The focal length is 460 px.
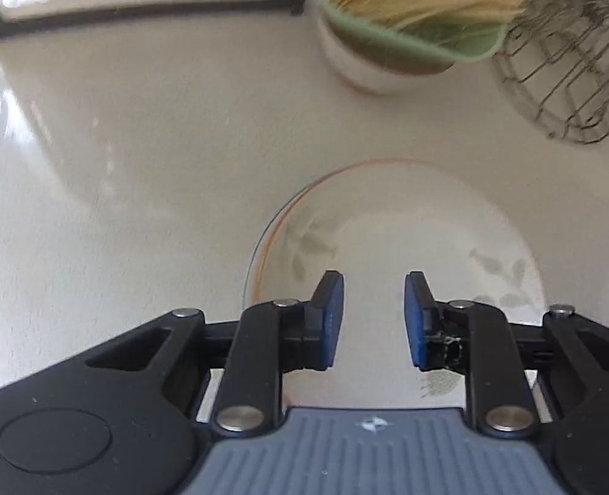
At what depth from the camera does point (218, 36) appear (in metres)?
0.349

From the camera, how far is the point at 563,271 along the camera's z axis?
1.130ft

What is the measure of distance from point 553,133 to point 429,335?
1.222ft

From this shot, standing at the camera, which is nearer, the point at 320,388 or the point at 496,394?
the point at 496,394

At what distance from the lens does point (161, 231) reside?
297 mm

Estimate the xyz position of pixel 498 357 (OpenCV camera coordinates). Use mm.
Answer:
(35, 21, 77)

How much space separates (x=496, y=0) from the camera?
0.249m

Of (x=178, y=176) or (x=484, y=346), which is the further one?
(x=178, y=176)

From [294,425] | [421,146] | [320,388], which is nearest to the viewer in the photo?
[294,425]

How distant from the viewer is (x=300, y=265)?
0.952 feet

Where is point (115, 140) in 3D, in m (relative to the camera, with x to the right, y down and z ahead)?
(-0.140, -0.072, 0.307)

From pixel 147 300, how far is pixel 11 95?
20.2 cm

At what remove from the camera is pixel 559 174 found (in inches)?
14.76

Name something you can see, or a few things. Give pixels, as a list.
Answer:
- wire glass rack (590,54)

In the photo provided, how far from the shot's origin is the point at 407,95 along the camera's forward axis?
14.40 inches

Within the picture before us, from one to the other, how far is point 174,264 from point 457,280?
0.639 feet

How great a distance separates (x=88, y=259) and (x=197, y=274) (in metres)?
0.075

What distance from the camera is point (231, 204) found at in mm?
311
